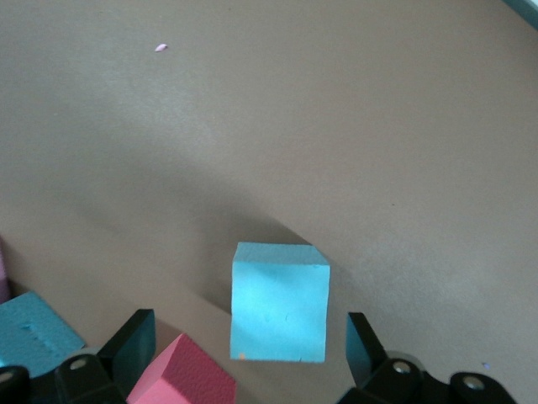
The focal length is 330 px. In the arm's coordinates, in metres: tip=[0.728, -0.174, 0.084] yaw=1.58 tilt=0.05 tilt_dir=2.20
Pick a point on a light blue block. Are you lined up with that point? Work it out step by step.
Light blue block: pixel (279, 279)
Where the gripper would land: (252, 306)
Gap right in the image ≈ 0.016 m
Gap up in the image ≈ 0.016 m
Image right, in the arm's axes = (cos(yaw), sin(yaw)) = (cos(1.58), sin(1.58)) = (-0.009, 1.000)
Image up, in the arm's axes = (-sin(yaw), cos(yaw)) = (-1.000, -0.009)
Move = gap right × image right + gap up × image up = 0.016 × (-0.009, 1.000) + 0.016 × (-1.000, -0.009) = (-0.016, 0.016) m
New position = tip + move = (0.728, -0.174) + (-0.016, 0.016) = (0.712, -0.158) m
Distance to move = √((-0.016)² + 0.016²) = 0.023 m
Lined up (within 0.02 m)? 0.023 ≥ 0.02, so no
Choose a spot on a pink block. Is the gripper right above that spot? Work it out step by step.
Pink block: pixel (183, 374)
Where the gripper would land: (252, 306)
Gap right in the image ≈ -0.049 m
Gap up in the image ≈ -0.055 m
Image right, in the arm's axes = (cos(yaw), sin(yaw)) = (cos(1.58), sin(1.58)) = (-0.009, 1.000)
Image up, in the arm's axes = (-sin(yaw), cos(yaw)) = (-1.000, -0.009)
Move = gap right × image right + gap up × image up = -0.049 × (-0.009, 1.000) + (-0.055) × (-1.000, -0.009) = (0.055, -0.049) m
New position = tip + move = (0.728, -0.174) + (0.055, -0.049) = (0.783, -0.223) m
Distance to move = √(0.055² + (-0.049)²) = 0.074 m
Lined up (within 0.02 m)? 0.074 ≥ 0.02, so no
